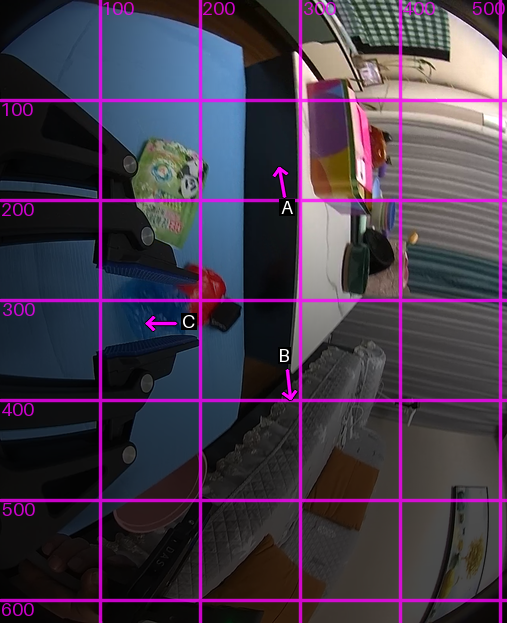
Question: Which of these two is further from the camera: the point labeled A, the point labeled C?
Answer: point labeled A

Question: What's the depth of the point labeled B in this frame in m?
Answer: 1.100

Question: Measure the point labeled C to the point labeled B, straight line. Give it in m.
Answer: 1.004

